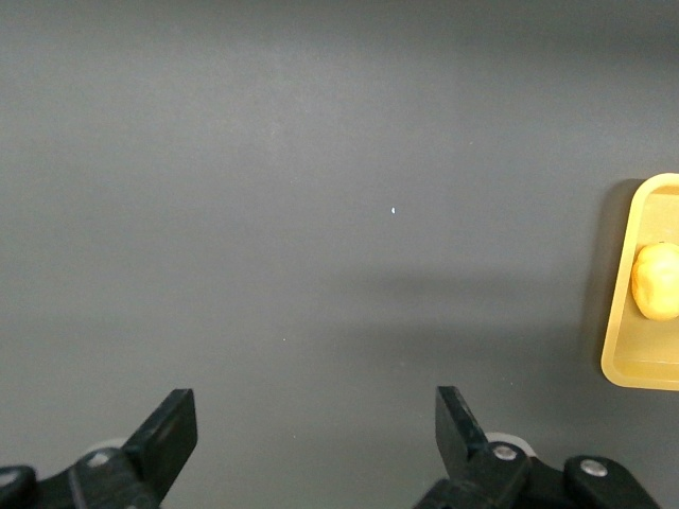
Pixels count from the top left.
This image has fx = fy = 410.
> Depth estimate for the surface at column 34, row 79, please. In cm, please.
49.6 centimeters.
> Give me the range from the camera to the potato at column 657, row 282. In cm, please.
46.9 centimeters.
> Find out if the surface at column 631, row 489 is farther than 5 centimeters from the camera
Yes.
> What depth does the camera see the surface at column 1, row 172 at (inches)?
20.4 inches.
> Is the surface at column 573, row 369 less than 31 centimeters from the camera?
No.
